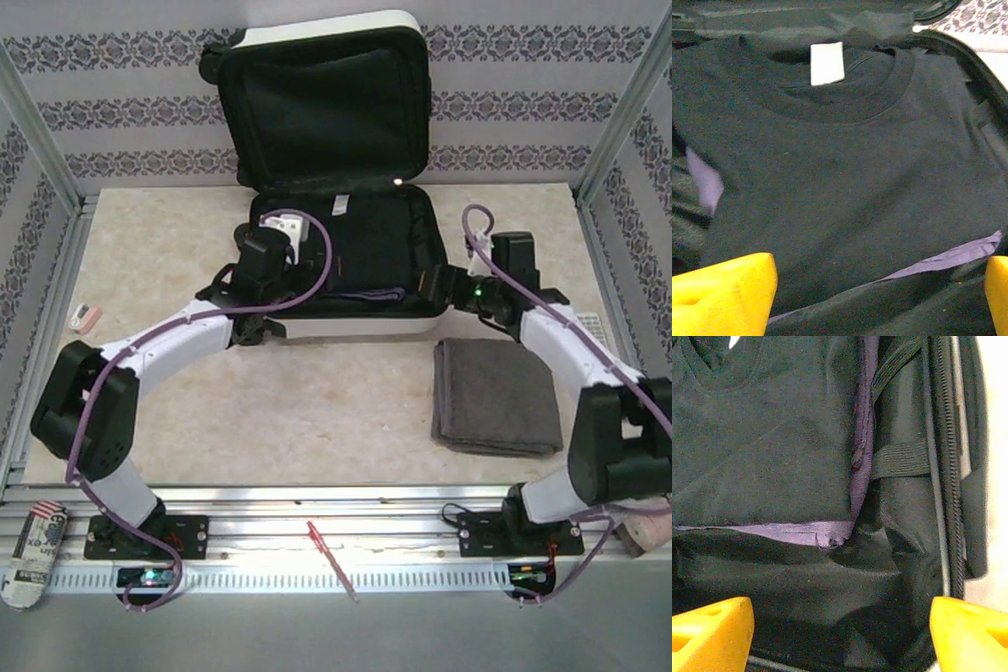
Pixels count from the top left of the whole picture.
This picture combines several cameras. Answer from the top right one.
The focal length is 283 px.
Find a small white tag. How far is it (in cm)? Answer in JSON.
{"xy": [827, 63], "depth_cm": 26.6}
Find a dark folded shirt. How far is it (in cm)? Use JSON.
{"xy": [847, 179], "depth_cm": 21.6}
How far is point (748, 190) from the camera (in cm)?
18.2
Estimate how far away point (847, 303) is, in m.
0.217
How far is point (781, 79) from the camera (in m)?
0.257
